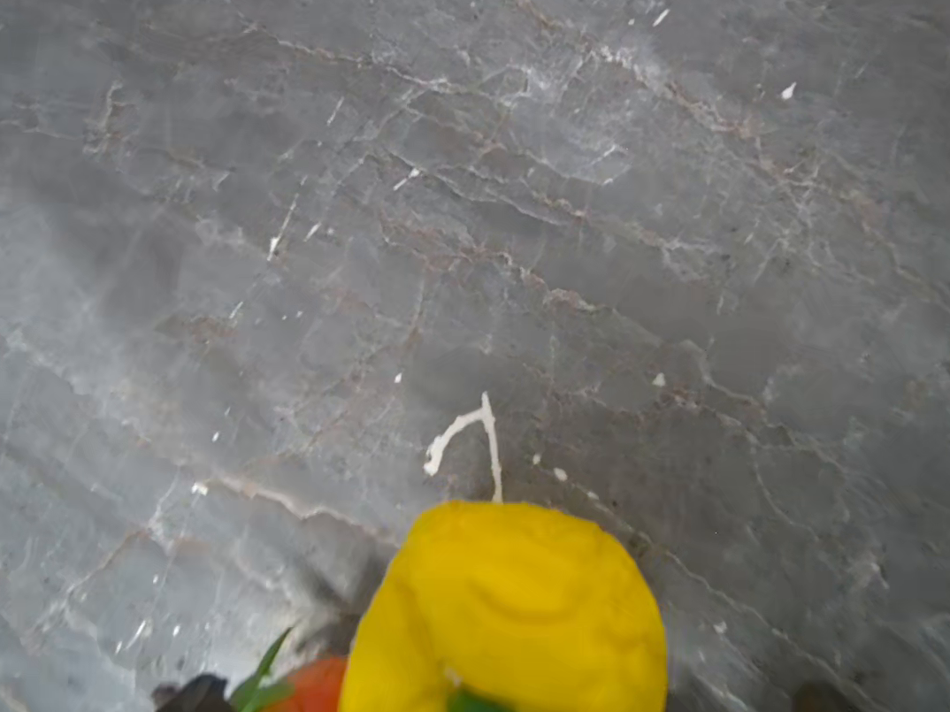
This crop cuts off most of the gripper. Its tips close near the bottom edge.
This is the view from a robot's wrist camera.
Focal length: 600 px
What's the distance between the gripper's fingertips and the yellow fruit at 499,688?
Around 0.5 centimeters, I'd say.
